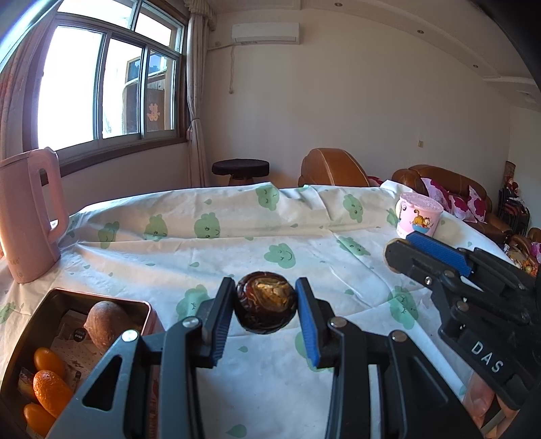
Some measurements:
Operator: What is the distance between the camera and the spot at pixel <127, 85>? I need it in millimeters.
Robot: 1076 mm.
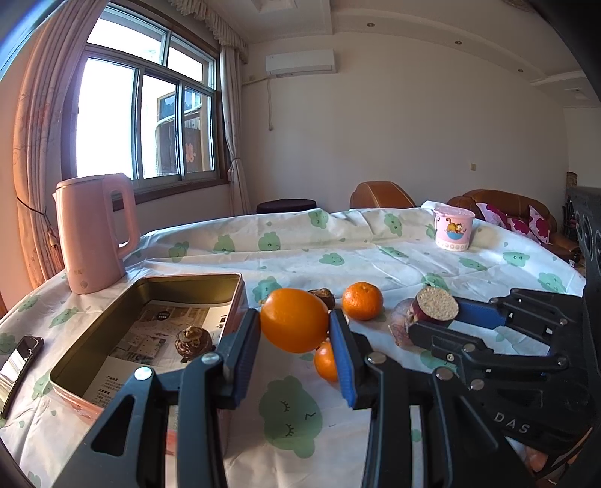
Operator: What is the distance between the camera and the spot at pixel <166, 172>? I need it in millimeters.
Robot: 1538 mm.
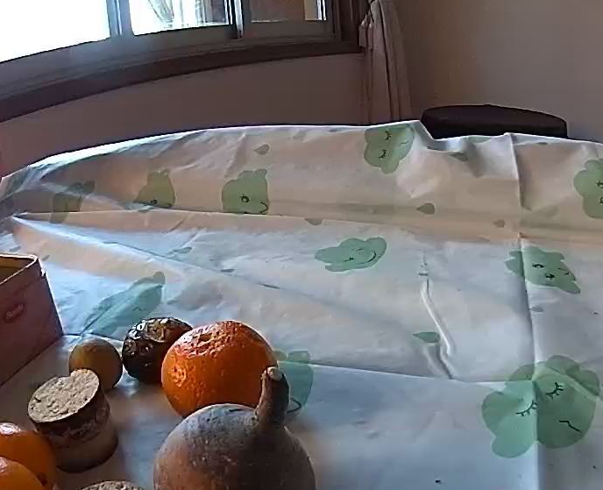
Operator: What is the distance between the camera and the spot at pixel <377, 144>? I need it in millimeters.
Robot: 444 mm.
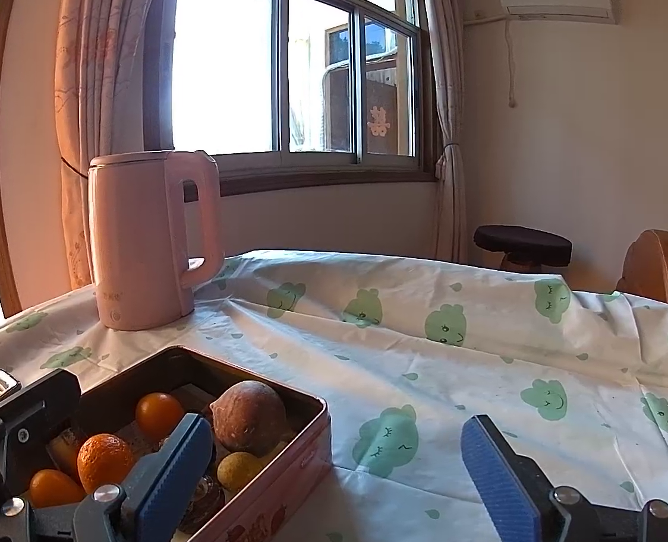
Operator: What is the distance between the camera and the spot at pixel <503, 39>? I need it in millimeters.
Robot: 1972 mm.
